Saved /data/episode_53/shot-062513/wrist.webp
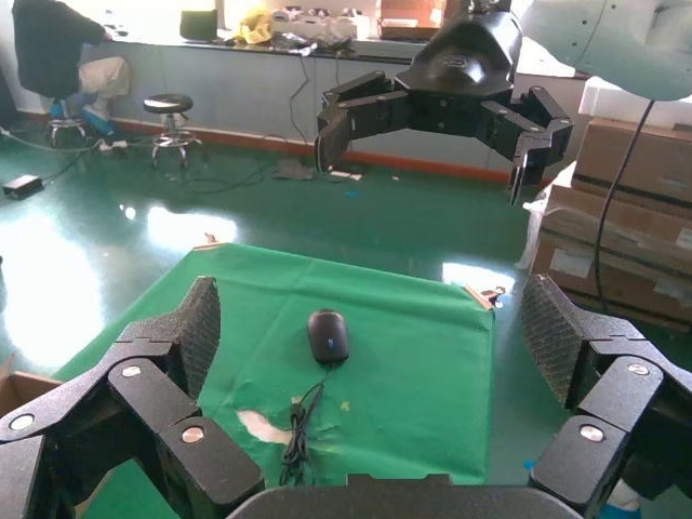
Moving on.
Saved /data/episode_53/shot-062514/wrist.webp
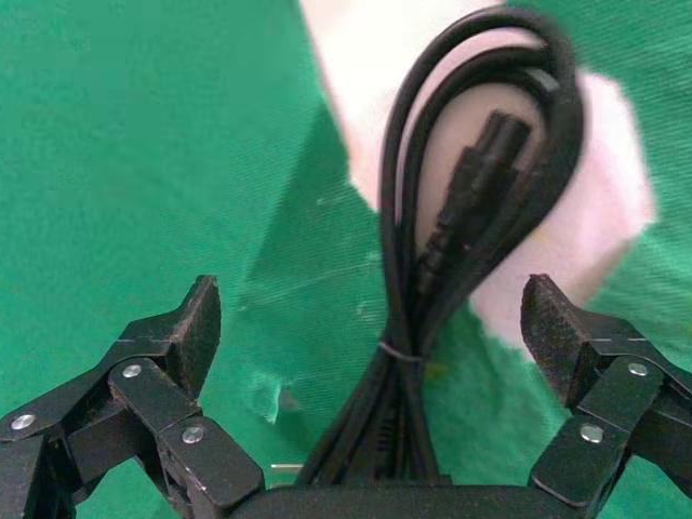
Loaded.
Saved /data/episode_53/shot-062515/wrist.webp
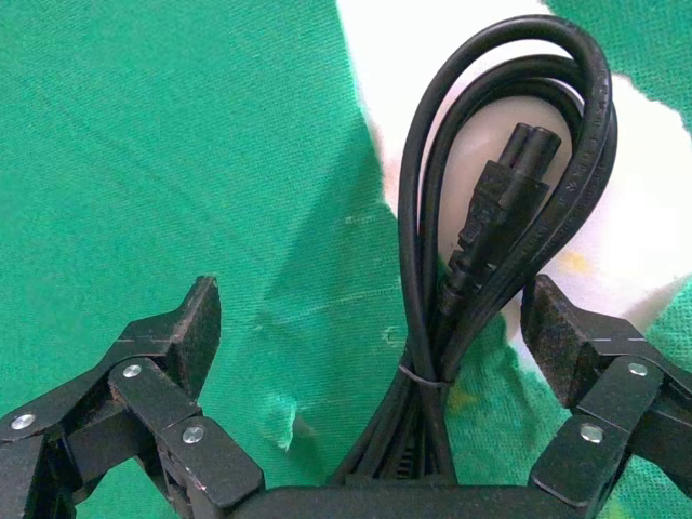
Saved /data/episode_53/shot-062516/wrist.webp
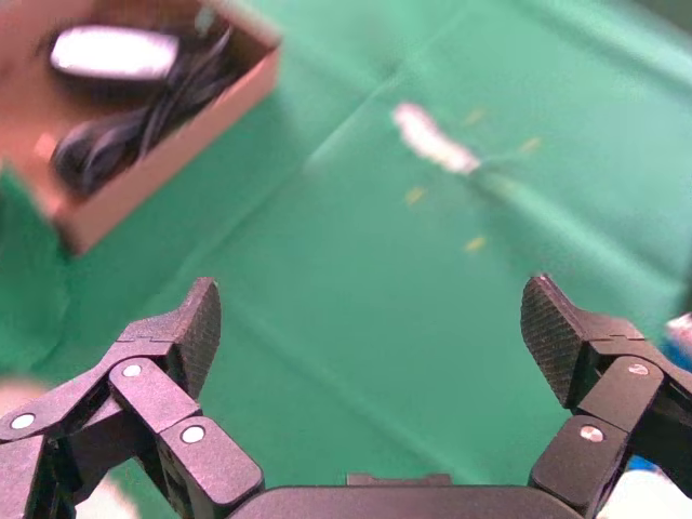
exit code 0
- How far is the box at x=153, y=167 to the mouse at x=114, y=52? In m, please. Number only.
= 0.13
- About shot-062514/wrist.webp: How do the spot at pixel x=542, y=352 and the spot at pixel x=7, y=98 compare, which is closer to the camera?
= spot at pixel x=542, y=352
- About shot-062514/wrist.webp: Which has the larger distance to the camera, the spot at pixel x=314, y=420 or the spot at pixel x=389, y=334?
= spot at pixel x=314, y=420
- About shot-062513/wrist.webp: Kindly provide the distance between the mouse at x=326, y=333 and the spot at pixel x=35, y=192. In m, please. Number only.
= 2.50
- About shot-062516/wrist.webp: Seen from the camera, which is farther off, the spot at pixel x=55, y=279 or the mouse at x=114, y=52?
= mouse at x=114, y=52
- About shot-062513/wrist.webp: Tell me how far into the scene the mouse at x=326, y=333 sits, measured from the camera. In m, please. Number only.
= 0.66
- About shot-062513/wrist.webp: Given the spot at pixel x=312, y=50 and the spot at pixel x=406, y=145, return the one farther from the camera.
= spot at pixel x=406, y=145
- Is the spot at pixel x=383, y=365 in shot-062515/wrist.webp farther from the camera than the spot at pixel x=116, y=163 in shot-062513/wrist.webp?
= No
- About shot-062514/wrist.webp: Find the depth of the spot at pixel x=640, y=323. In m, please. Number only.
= 0.16
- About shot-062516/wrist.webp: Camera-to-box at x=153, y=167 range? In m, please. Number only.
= 0.36
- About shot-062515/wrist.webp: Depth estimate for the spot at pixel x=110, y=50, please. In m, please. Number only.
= 0.20
